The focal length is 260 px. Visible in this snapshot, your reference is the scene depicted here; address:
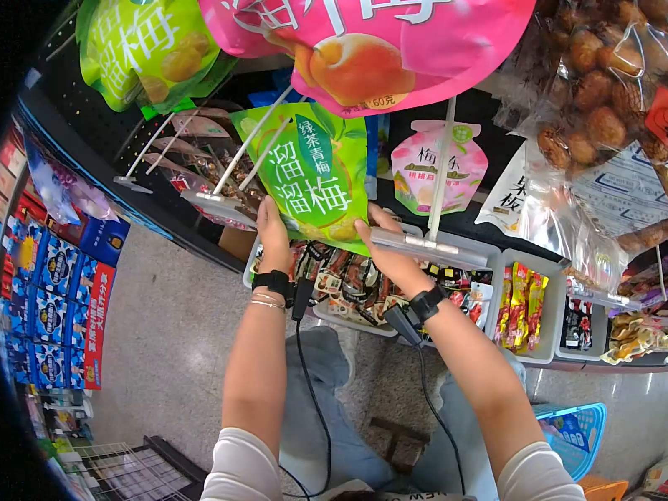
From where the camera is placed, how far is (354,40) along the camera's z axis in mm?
68

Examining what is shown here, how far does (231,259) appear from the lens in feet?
2.313

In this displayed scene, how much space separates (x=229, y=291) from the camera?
0.973 metres

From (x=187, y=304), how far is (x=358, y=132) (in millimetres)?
1033

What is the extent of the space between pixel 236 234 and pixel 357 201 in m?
0.449

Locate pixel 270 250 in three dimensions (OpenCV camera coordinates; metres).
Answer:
(-0.102, -0.001, 0.405)

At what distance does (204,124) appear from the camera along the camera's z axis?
1.139 feet

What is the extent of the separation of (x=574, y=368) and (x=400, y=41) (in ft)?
3.480

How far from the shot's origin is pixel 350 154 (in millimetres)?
298

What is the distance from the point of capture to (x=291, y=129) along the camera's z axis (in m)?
0.307

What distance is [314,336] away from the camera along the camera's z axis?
1.799 ft

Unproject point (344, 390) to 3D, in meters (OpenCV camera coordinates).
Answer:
(0.019, 0.470, 0.777)

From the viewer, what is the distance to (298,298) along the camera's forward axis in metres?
0.411

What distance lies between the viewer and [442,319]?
31.2 centimetres

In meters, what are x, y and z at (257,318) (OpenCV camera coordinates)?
(-0.109, 0.093, 0.341)
